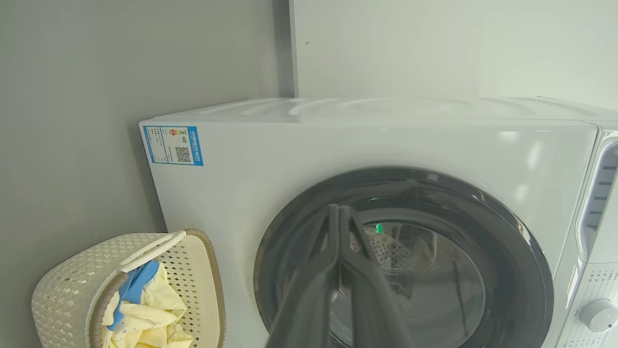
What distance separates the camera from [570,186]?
326 mm

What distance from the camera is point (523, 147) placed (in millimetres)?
318

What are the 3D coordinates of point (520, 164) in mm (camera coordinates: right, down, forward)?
(247, -10, 326)

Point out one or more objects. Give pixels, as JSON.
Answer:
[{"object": "door", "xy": [524, 287]}]

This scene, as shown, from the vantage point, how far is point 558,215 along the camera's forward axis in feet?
1.125

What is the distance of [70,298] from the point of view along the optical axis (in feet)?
1.080

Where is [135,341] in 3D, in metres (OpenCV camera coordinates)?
(-0.240, 0.233, 0.434)

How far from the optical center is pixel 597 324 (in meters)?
0.379

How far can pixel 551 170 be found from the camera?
0.322 m

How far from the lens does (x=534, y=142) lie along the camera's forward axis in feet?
1.028

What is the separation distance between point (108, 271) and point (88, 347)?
0.263 ft

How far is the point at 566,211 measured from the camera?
0.339 meters
